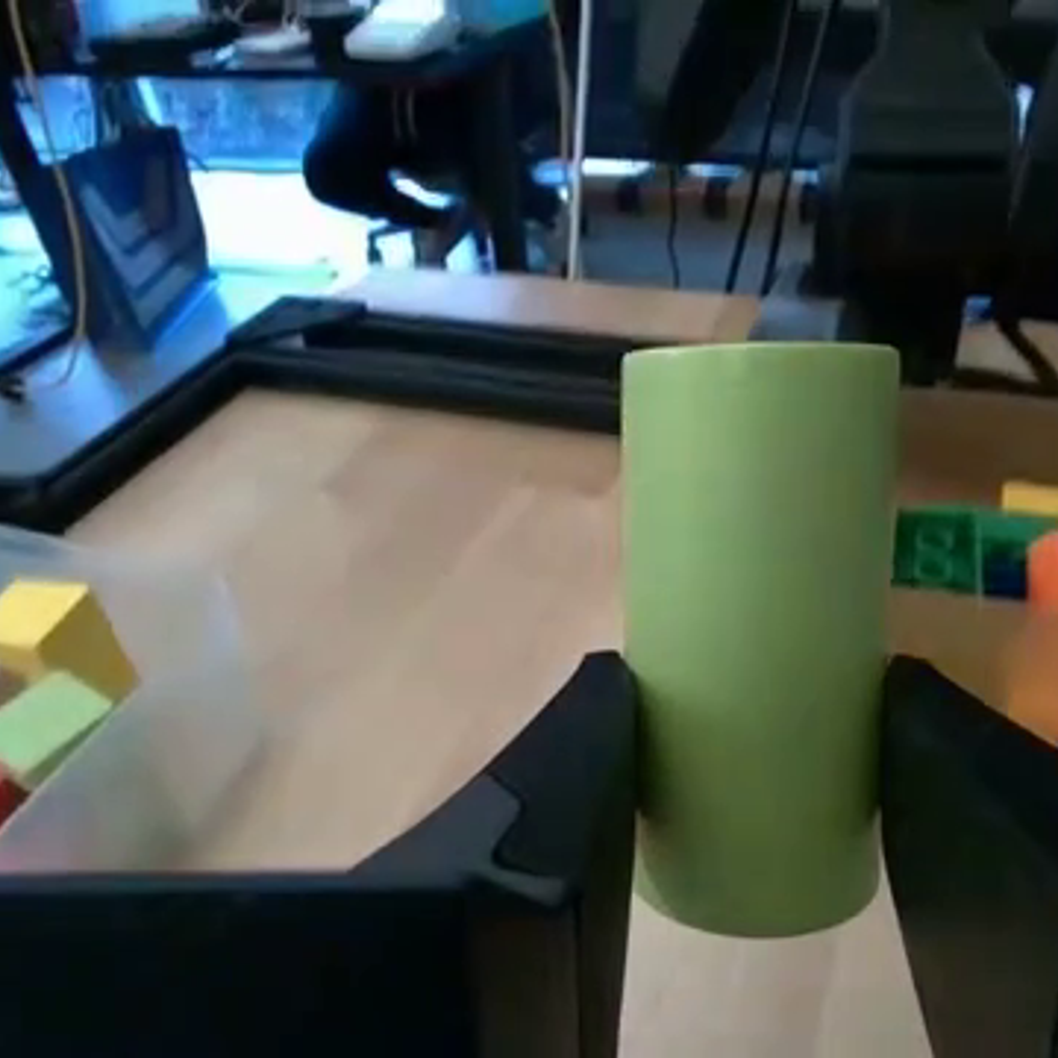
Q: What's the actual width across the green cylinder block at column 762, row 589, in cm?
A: 2.7
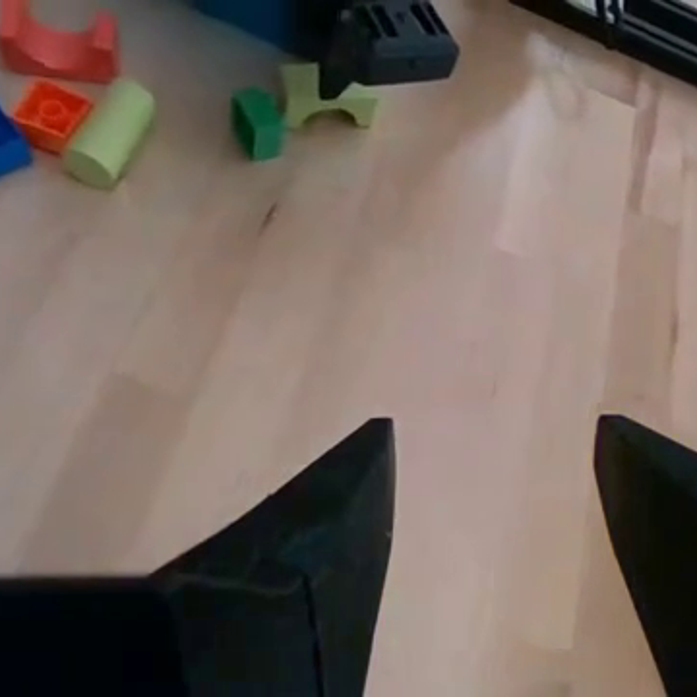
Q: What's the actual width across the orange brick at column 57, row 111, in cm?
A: 3.6
